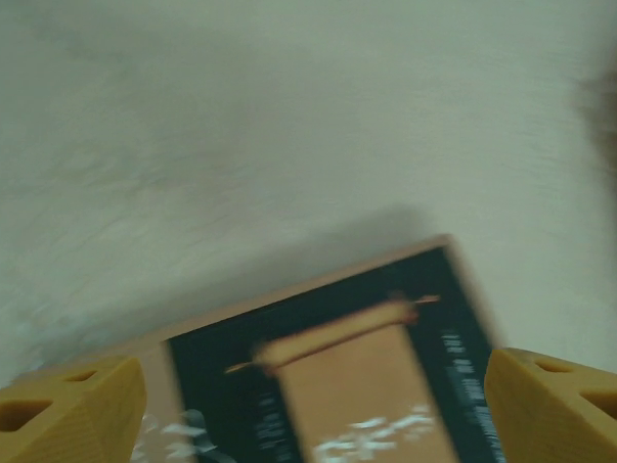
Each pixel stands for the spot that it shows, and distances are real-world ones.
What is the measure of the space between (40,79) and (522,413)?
0.837ft

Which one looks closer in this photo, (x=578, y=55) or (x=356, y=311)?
(x=356, y=311)

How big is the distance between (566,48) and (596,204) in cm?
11.2

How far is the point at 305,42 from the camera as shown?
0.240 metres

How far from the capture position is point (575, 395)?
6.9 centimetres

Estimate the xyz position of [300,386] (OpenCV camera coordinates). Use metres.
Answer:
(-0.003, 0.066, 0.171)

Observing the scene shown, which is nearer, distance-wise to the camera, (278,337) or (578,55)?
(278,337)

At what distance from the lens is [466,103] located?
0.819 feet

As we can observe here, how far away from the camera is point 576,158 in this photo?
0.254 metres

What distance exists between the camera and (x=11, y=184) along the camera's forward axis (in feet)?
0.650

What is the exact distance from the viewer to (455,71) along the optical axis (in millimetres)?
254

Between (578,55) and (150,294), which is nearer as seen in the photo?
(150,294)

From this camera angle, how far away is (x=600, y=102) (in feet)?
0.877

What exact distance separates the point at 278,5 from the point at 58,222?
17.6cm

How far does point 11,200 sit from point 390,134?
0.669 feet

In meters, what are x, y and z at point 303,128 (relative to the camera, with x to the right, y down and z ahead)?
(-0.003, -0.059, 0.228)

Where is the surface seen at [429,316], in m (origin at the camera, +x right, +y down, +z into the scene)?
(0.055, 0.039, 0.184)

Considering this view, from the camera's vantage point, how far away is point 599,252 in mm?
242

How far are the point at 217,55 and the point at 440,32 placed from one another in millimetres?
144

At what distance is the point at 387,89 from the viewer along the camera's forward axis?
0.243m

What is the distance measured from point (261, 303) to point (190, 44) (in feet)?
0.506
